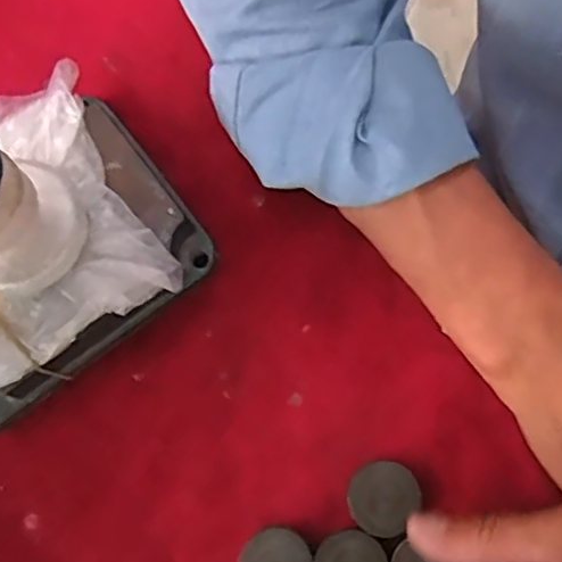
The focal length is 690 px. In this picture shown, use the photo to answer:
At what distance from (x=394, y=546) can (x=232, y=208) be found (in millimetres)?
179

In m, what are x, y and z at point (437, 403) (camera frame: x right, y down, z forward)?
(0.075, 0.059, 0.333)

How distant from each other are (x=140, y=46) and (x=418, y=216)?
186 mm

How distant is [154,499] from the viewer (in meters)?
0.328

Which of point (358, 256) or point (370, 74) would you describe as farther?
point (358, 256)

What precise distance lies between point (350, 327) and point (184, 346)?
83mm

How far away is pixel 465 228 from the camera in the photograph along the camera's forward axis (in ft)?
0.975

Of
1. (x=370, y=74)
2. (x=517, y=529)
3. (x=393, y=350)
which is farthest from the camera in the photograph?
(x=393, y=350)

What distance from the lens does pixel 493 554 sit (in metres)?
0.257

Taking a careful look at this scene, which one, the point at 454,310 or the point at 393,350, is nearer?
the point at 454,310

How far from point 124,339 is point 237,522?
10.2 centimetres

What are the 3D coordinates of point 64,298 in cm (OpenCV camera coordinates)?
(-9.8, 0.8, 31.3)

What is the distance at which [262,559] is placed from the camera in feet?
1.001

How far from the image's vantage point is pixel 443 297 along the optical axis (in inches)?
12.04

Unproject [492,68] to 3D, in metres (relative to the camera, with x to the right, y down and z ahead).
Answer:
(0.107, -0.108, 0.350)

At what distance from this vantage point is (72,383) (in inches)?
13.20

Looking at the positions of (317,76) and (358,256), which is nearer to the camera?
(317,76)

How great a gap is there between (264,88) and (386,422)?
0.546ft

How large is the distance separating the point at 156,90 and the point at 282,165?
0.099 metres

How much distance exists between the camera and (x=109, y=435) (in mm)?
333

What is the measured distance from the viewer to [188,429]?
1.100 ft

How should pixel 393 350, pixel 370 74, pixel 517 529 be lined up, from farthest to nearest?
pixel 393 350 > pixel 370 74 > pixel 517 529

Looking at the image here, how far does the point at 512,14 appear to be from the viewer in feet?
1.050
